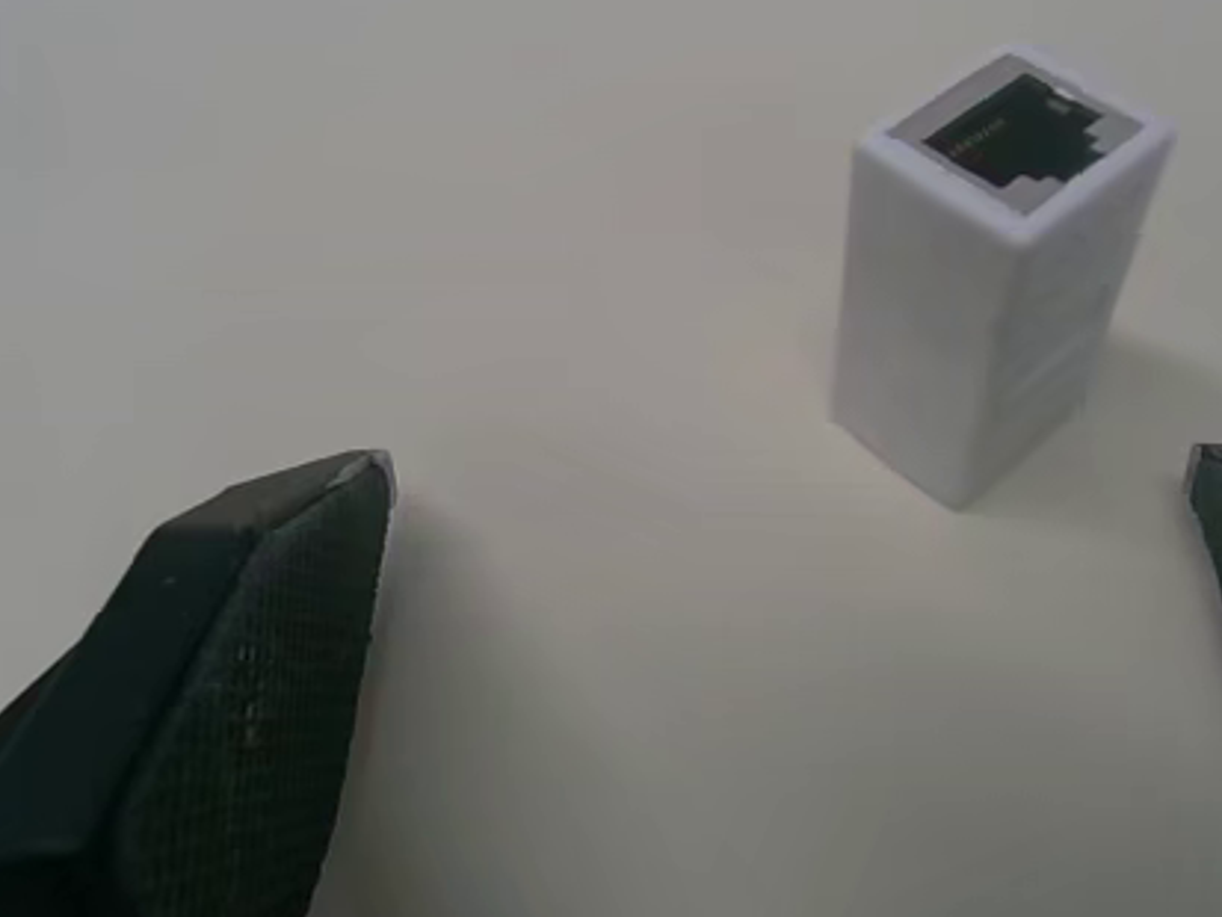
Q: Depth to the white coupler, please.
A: 3.4 inches
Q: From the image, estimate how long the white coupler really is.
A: 1.5 inches
